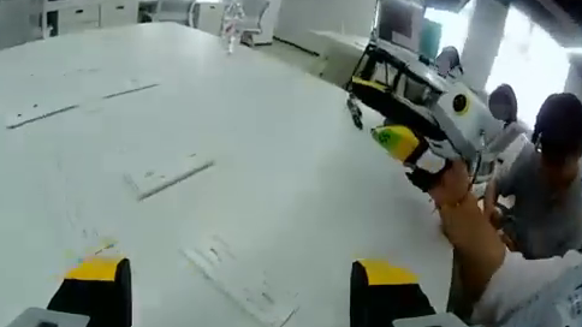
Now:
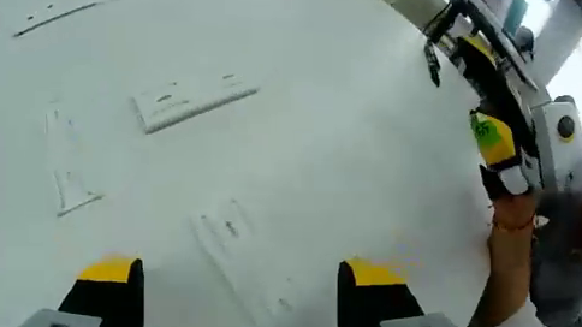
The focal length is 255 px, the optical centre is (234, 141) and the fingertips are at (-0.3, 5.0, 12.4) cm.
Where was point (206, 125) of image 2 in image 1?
[184, 190]
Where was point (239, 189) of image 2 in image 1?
[221, 228]
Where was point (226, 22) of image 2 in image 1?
[183, 116]
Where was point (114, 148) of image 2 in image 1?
[118, 210]
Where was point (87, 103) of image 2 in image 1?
[88, 181]
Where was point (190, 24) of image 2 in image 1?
[155, 121]
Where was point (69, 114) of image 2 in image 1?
[74, 189]
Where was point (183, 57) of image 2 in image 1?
[155, 145]
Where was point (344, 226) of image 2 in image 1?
[309, 243]
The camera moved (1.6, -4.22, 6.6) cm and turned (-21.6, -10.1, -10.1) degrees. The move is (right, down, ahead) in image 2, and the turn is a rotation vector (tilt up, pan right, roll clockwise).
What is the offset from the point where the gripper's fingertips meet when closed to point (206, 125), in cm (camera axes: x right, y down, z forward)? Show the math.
Same point in image 1: (184, 190)
Lens distortion: small
Corrected for the turn = (184, 190) rotated by (21.6, 10.1, 10.1) degrees = (231, 87)
Parallax in y = 87 − 125 = -38 px
Pixels from centre = 87 − 141 = -54 px
Depth = (focal length × move down − pixels from centre × move ahead) / parallax = (255 × (-4.22) − (-54) × 6.6) / (-38) = (-1076.1 − (-356.4)) / (-38) = -719.7 / (-38) = 18.9 cm
Right of the camera = (x − centre x) × depth / focal length = (206 − 234) × 18.9 / 255 = -2.1 cm
Down from the camera = (y − centre y) × depth / focal length = (125 − 141) × 18.9 / 255 = -1.2 cm
Offset = (right, down, depth) − fingertips = (-2.1, -1.2, 18.9) − (-0.3, 5.0, 12.4) = (-1.8, -6.2, 6.5) cm
Would closing now pinch that exact spot? no
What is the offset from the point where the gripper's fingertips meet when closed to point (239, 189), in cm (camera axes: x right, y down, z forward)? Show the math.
Same point in image 1: (221, 228)
Lens distortion: small
Corrected for the turn = (221, 228) rotated by (21.6, 10.1, 10.1) degrees = (260, 130)
Parallax in y = 130 − 189 = -59 px
Pixels from centre = 130 − 141 = -11 px
Depth = (focal length × move down − pixels from centre × move ahead) / parallax = (255 × (-4.22) − (-11) × 6.6) / (-59) = (-1076.1 − (-72.6)) / (-59) = -1003.5 / (-59) = 17.0 cm
Right of the camera = (x − centre x) × depth / focal length = (239 − 234) × 17.0 / 255 = 0.3 cm
Down from the camera = (y − centre y) × depth / focal length = (189 − 141) × 17.0 / 255 = 3.2 cm
Offset = (right, down, depth) − fingertips = (0.3, 3.2, 17.0) − (-0.3, 5.0, 12.4) = (0.6, -1.8, 4.6) cm
Would closing now pinch that exact spot? no
